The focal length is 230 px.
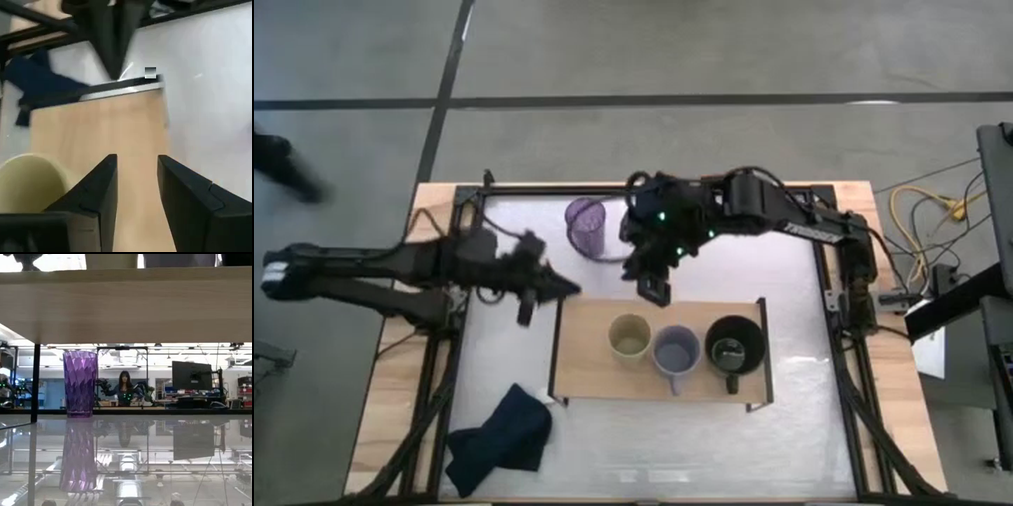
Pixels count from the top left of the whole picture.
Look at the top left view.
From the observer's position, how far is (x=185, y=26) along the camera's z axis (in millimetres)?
532

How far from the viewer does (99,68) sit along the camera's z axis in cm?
54.0

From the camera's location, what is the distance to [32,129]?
0.34m

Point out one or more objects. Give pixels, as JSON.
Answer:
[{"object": "yellow cup", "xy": [24, 185]}]

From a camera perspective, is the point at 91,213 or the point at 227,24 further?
the point at 227,24

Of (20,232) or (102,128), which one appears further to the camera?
(102,128)

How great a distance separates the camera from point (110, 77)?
18.1 centimetres

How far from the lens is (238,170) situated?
0.40 metres

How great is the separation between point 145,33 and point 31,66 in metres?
0.28

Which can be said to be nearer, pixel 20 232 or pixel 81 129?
pixel 20 232

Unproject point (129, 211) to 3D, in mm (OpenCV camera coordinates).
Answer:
(4, 102, 272)

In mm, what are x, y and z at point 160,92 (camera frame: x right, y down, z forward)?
(46, -45, 307)

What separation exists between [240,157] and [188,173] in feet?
1.22

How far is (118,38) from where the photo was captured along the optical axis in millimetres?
174

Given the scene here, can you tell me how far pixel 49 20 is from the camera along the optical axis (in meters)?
0.51

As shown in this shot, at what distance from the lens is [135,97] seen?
0.31 m

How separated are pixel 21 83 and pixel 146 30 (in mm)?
332

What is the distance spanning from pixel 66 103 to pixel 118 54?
0.18m
